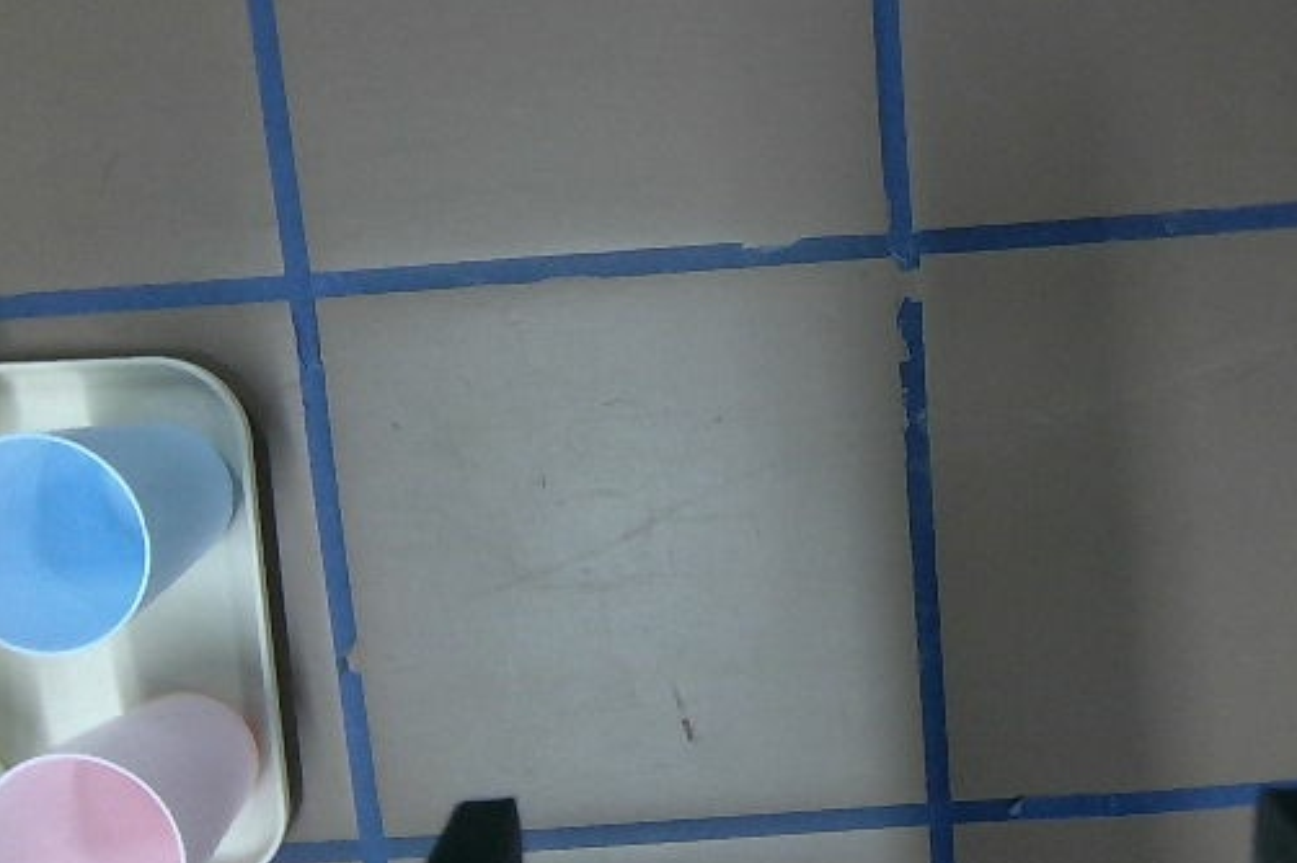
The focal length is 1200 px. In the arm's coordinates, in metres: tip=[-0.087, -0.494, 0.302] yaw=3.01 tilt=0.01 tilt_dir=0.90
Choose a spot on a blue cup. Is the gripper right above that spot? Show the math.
Blue cup: pixel (50, 543)
Spot straight below the gripper: (830, 434)
Gap right in the image ~ -0.293 m
Gap up in the image ~ -0.030 m
Image right, in the arm's axes = (cos(yaw), sin(yaw)) = (cos(3.01), sin(3.01)) = (-0.991, 0.131)
Image up, in the arm's axes = (-sin(yaw), cos(yaw)) = (-0.131, -0.991)
Move = gap right * image right + gap up * image up = -0.293 * (-0.991, 0.131) + (-0.030) * (-0.131, -0.991) = (0.294, -0.009) m
New position = tip + move = (-0.087, -0.494) + (0.294, -0.009) = (0.207, -0.503) m
Length of the move = sqrt(0.294**2 + (-0.009)**2) = 0.294 m
Lined up (within 0.02 m)? 0.294 >= 0.02, so no
